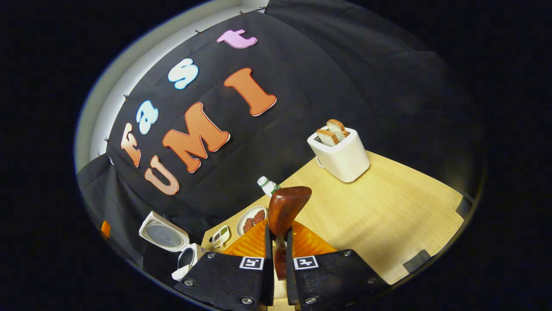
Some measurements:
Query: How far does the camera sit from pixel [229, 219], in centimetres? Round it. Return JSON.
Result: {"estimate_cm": 80}
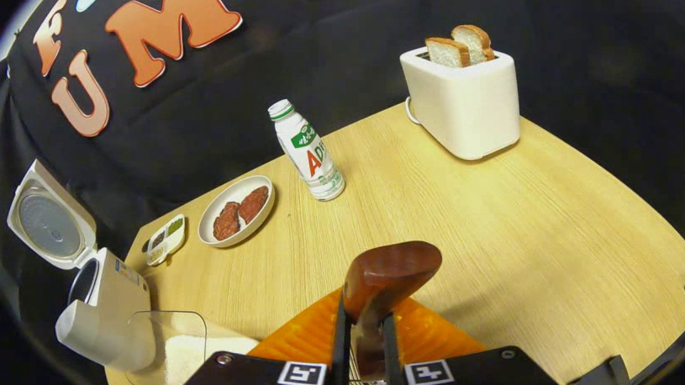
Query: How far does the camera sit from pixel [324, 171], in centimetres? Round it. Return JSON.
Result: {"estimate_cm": 44}
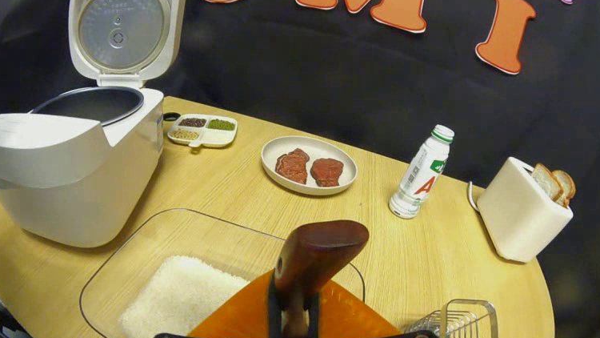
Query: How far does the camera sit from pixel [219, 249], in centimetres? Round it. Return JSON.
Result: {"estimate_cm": 33}
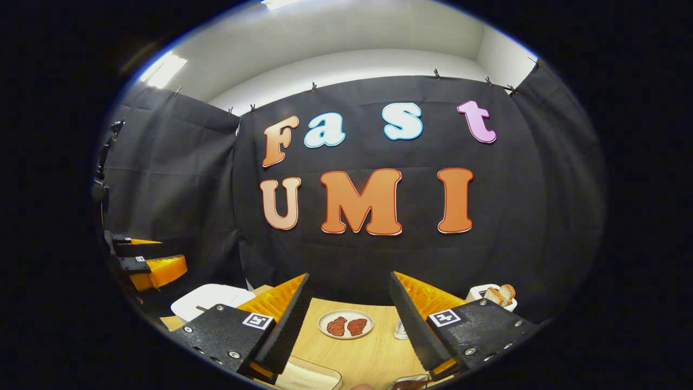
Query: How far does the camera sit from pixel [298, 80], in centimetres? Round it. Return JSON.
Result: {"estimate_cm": 97}
